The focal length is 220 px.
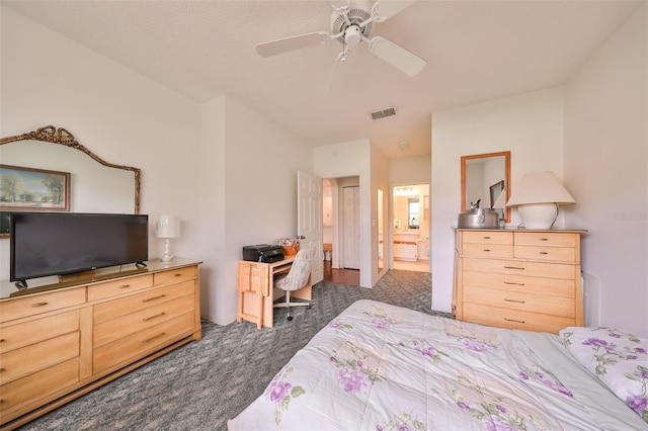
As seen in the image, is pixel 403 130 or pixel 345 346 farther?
pixel 403 130

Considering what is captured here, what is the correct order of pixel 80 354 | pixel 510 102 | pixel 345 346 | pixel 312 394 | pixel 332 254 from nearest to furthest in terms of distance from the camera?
pixel 312 394
pixel 345 346
pixel 80 354
pixel 510 102
pixel 332 254

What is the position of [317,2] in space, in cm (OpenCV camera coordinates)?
(-4, -143, 147)

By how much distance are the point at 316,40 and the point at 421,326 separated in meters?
1.91

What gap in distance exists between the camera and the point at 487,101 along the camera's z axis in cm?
270

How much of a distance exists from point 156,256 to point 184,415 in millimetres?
1580

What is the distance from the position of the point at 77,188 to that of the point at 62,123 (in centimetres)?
53

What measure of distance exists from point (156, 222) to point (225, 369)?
1649mm

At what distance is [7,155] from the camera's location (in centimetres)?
153

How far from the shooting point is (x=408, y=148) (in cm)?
440

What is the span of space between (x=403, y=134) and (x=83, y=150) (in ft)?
13.0

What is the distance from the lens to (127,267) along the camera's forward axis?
6.46 feet

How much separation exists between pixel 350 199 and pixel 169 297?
13.6 feet

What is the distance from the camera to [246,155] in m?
2.86

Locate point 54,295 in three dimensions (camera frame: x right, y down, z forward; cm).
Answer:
(-175, 52, 142)

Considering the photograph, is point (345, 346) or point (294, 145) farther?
point (294, 145)

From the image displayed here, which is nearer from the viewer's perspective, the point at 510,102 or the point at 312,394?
the point at 312,394

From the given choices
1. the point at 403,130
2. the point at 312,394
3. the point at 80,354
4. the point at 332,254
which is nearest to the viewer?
the point at 312,394

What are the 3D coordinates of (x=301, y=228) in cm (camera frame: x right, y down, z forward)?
(-38, 21, 369)

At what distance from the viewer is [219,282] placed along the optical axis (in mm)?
2613

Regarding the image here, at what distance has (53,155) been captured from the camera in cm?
172

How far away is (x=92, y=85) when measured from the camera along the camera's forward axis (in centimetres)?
194

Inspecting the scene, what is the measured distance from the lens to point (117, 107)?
6.90 feet
